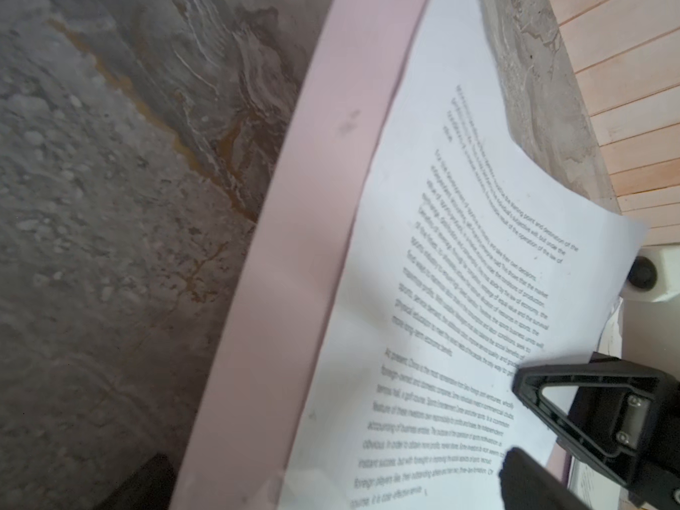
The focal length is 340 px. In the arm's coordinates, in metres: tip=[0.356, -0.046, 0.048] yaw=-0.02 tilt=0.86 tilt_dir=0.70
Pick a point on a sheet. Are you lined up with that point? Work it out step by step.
Sheet: at (484, 271)
Going straight down, the gripper lands at: (265, 434)
Gap right in the image ≈ 0.105 m
Gap up in the image ≈ 0.058 m
Image right, in the arm's axes = (cos(yaw), sin(yaw)) = (cos(-0.02), sin(-0.02)) = (1.000, -0.020)
Image up, in the arm's axes = (-sin(yaw), cos(yaw)) = (0.020, 1.000)
Move = gap right · image right + gap up · image up = 0.105 · (1.000, -0.020) + 0.058 · (0.020, 1.000) = (0.106, 0.056) m
Target = tip + move = (0.356, -0.046) + (0.106, 0.056) = (0.462, 0.010) m
Length of the move = √(0.106² + 0.056²) = 0.120 m
Lined up (within 0.02 m)? 0.120 ≥ 0.02, so no
